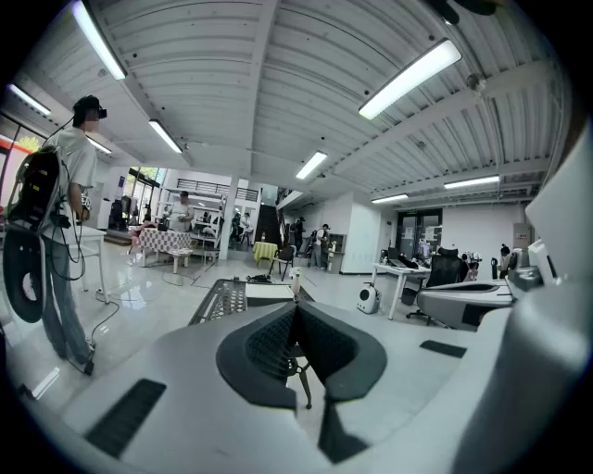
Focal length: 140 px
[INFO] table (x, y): 222,297
